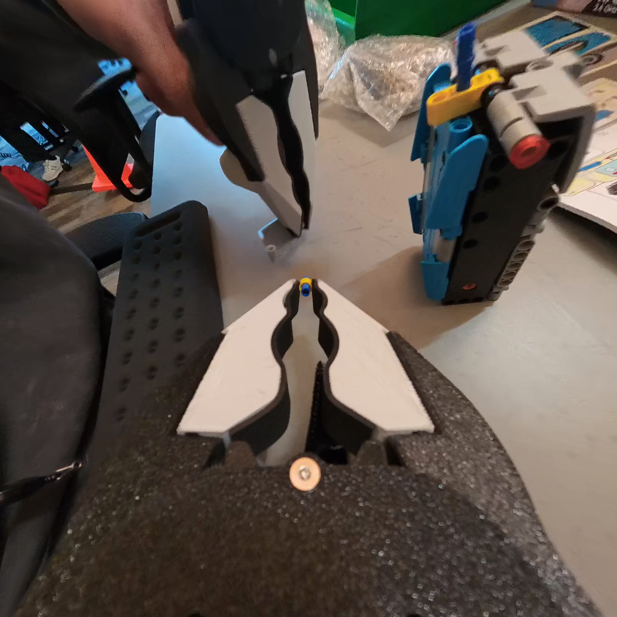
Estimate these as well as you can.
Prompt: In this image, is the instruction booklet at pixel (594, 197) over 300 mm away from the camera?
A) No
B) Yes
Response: A)

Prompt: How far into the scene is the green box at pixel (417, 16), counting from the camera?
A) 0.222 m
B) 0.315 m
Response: B)

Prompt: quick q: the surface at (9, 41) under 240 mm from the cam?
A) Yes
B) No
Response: B)

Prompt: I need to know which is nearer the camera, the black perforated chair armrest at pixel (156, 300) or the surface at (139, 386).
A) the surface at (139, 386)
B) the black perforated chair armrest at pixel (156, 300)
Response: A)

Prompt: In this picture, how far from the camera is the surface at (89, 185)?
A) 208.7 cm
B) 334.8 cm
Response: A)

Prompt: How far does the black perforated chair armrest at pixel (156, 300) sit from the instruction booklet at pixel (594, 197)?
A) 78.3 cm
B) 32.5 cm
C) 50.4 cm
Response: B)

